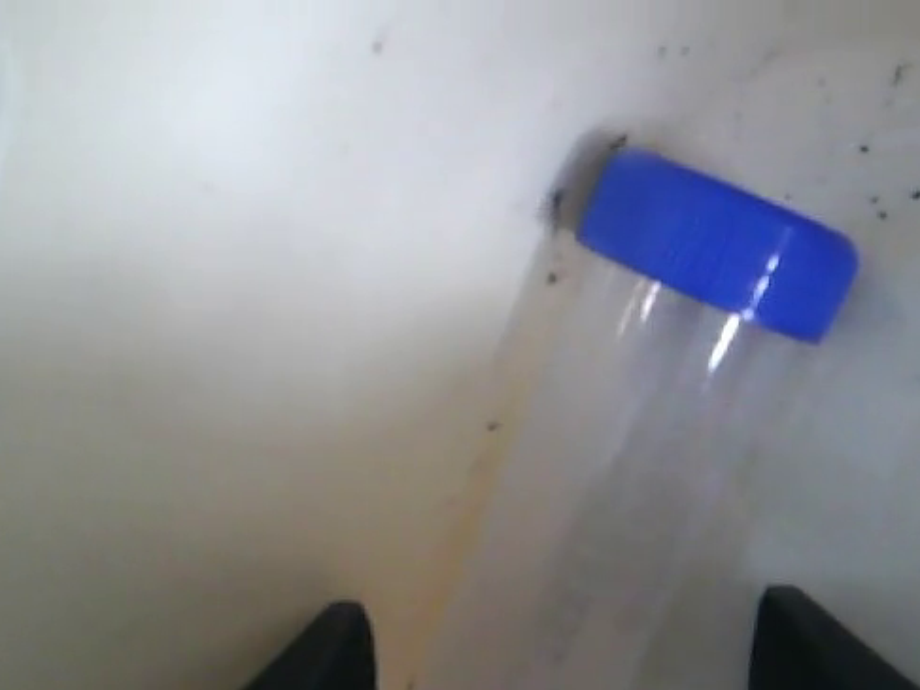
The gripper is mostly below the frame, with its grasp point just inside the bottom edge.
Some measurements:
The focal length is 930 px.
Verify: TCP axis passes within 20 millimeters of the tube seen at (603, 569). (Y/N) Y
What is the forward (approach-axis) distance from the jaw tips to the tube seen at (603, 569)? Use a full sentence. The gripper's remaining advance to be level with the tube seen at (603, 569) is 15 millimeters.
